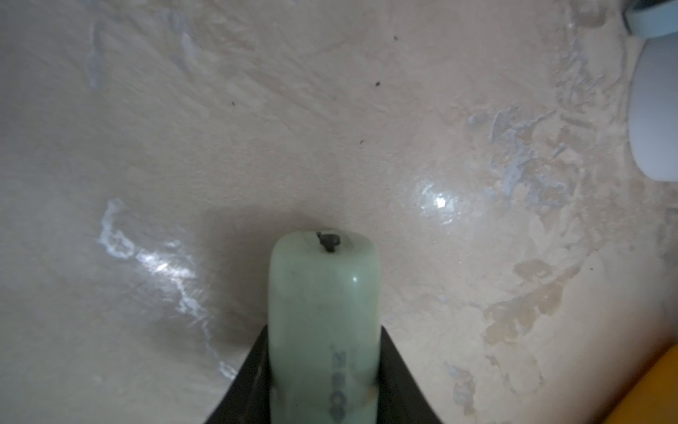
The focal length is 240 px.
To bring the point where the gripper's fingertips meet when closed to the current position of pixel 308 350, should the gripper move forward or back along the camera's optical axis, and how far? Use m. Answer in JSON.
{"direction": "back", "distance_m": 0.031}

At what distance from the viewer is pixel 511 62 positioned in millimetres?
105

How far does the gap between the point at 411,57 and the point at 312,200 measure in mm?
65

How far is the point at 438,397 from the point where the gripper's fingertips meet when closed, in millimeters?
80

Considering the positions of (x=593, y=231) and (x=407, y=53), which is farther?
(x=593, y=231)

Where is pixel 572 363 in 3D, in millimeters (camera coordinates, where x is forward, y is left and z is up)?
(152, -156, -95)

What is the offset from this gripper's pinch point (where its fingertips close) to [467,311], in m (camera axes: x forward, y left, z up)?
(0.026, -0.070, 0.000)

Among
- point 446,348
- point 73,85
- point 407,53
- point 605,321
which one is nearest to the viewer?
point 73,85

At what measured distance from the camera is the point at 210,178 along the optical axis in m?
0.08

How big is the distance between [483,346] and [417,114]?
0.398 feet

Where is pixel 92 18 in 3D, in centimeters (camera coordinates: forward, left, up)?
(6.7, 6.8, 5.0)

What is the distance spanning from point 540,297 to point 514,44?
12.5cm

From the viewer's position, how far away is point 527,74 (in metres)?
0.11

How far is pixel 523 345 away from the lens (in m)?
0.14

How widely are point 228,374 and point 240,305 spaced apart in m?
0.03

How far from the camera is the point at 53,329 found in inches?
3.02

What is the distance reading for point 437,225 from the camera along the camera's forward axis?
10.8 centimetres

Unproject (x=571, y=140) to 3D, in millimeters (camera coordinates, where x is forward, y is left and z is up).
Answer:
(121, -124, 31)

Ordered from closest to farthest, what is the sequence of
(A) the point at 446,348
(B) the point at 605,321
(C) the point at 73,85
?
(C) the point at 73,85 → (A) the point at 446,348 → (B) the point at 605,321

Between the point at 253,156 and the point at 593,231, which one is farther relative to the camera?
the point at 593,231

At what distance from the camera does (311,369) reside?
2.53 inches

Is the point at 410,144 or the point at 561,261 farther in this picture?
the point at 561,261

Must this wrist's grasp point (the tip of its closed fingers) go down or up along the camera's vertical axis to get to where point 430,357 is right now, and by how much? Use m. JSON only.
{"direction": "down", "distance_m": 0.021}

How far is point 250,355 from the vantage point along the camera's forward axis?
0.248 ft

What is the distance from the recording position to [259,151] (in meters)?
0.08

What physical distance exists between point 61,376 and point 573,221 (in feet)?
0.77
